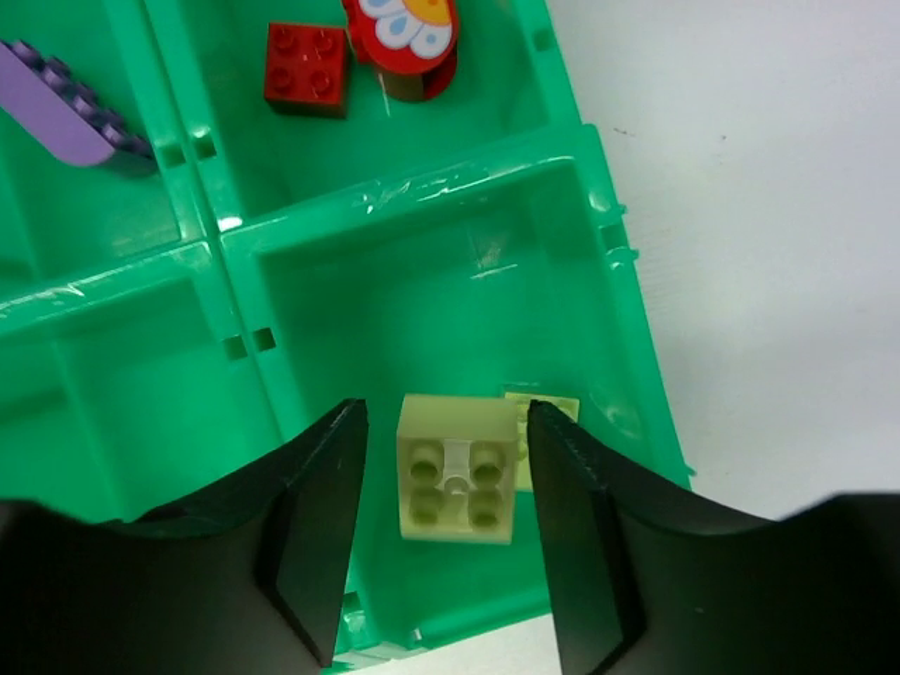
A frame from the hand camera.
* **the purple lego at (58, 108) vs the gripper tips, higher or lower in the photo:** higher
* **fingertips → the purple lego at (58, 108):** 19.5cm
